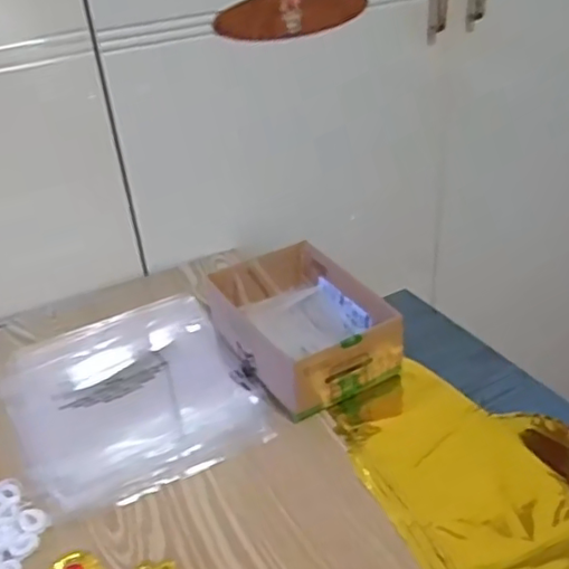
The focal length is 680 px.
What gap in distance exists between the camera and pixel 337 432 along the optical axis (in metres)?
0.606

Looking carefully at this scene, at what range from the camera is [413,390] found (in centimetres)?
65.2

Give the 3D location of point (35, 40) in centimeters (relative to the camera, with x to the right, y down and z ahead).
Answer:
(-25.2, -24.5, 71.8)

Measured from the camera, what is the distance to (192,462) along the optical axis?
1.927ft

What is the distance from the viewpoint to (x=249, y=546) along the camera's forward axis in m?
0.511

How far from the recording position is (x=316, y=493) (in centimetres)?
55.0

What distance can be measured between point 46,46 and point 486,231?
1076mm

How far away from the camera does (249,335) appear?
25.36 inches

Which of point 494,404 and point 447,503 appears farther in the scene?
point 494,404

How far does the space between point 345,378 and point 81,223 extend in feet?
1.231

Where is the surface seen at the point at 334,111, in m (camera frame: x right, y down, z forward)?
(0.072, -0.245, 0.989)

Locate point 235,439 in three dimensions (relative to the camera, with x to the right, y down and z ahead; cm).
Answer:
(-4.4, 13.9, 60.1)

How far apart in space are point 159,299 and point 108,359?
4.98 inches

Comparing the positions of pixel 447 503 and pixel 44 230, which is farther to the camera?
pixel 44 230

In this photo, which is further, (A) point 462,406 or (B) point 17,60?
(B) point 17,60

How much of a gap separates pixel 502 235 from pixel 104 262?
97.6 centimetres

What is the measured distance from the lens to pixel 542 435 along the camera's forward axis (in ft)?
1.980

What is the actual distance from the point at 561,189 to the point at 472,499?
3.398 ft

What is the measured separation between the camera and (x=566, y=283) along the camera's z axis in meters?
1.466

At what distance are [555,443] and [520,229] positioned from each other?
96.5 cm

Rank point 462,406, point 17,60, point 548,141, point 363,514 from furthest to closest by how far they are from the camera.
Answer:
point 548,141 → point 17,60 → point 462,406 → point 363,514

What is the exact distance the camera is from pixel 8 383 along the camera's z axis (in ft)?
2.247

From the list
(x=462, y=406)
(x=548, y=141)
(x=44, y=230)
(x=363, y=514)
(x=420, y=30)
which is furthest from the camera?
(x=548, y=141)
